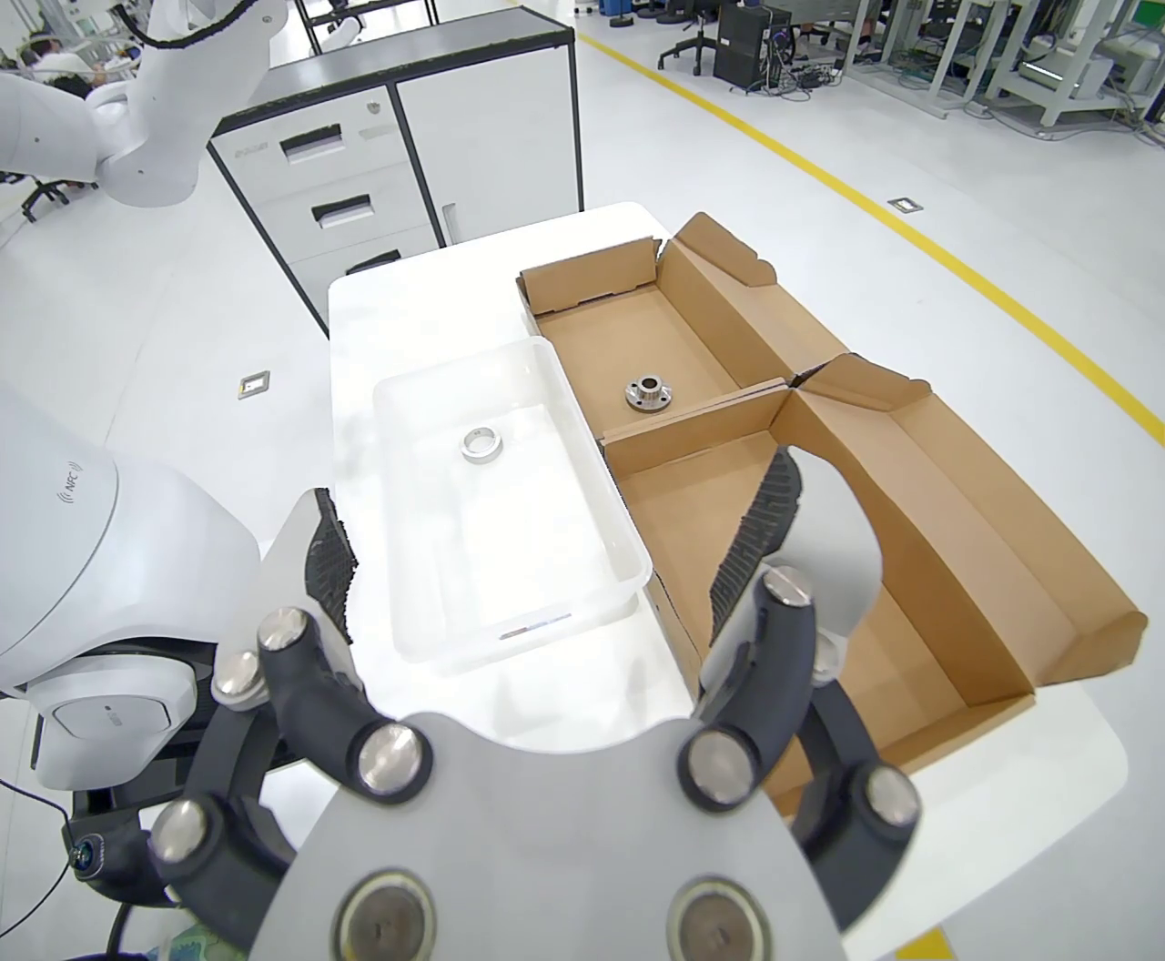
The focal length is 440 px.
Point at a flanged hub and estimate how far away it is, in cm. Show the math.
Pixel: (648, 395)
Edge pixels: (625, 394), (672, 394)
Apparent span = 672 − 625 = 47 px
True span ≈ 5.7 cm
Depth = focal length × true span ÷ apparent span = 440 × 5.7 ÷ 47 = 53.4 cm
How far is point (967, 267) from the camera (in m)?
1.650
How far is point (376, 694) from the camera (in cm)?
38.4
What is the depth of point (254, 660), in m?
0.078
